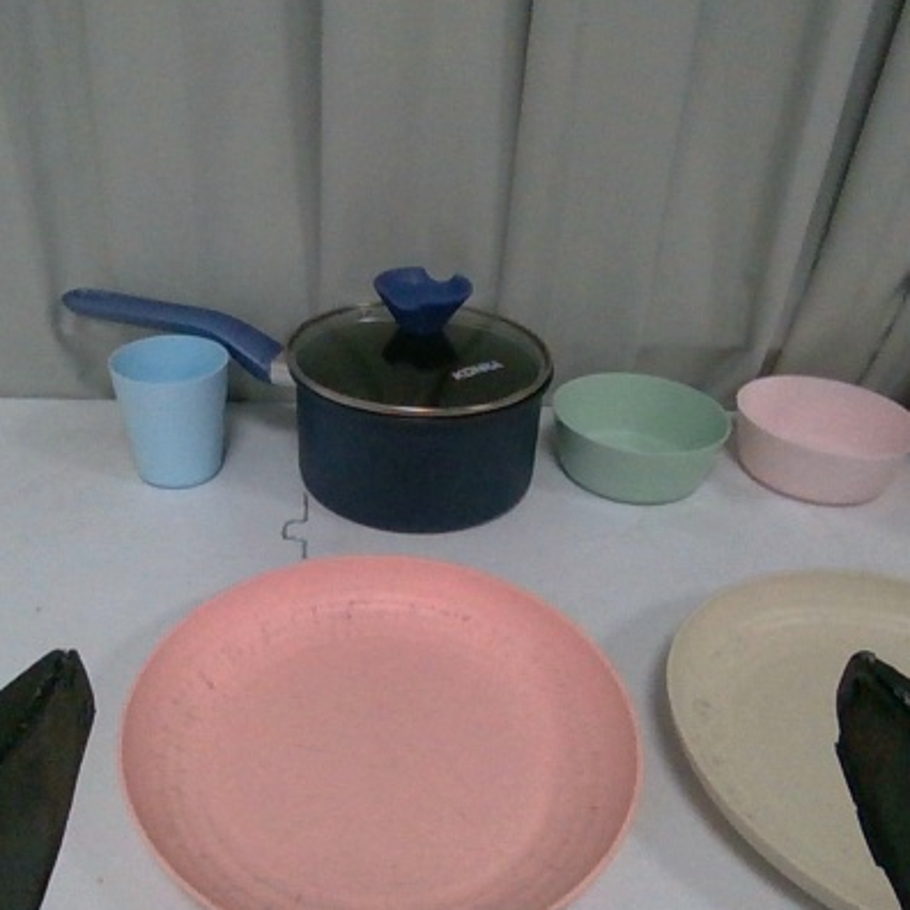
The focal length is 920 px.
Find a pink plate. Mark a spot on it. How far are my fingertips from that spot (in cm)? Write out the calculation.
Where the fingertips would meet: at (440, 659), depth ≈ 10.2 cm
Pink plate: at (384, 750), depth ≈ 42.3 cm
Forward = object depth - fingertip depth = 42.3 - 10.2 = 32.1 cm
Right of the fingertips ≈ 0.3 cm
Down from the fingertips ≈ 11.0 cm
Total distance = sqrt(forward^2 + right^2 + down^2) = sqrt(32.1^2 + 0.3^2 + 11.0^2) = 33.9 cm
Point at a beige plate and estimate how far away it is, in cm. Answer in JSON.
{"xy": [757, 660], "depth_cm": 46.5}
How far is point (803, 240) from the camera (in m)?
0.635
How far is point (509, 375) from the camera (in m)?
0.557
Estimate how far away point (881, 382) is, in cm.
69.9
